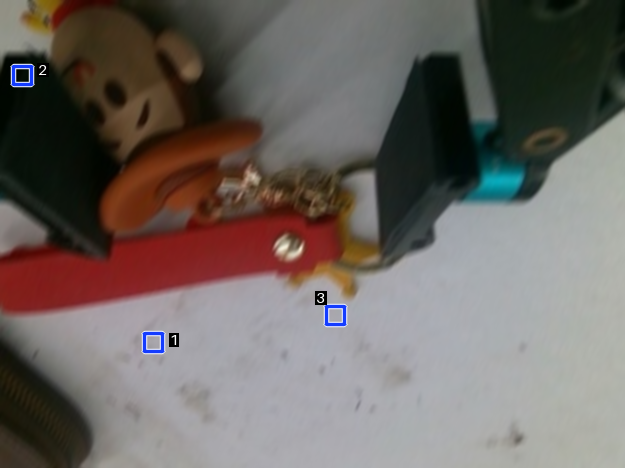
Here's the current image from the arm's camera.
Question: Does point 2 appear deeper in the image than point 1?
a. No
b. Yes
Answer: a. No

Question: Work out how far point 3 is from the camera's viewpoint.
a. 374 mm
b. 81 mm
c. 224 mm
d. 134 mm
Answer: d. 134 mm

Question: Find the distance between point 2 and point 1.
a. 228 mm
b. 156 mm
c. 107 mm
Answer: c. 107 mm

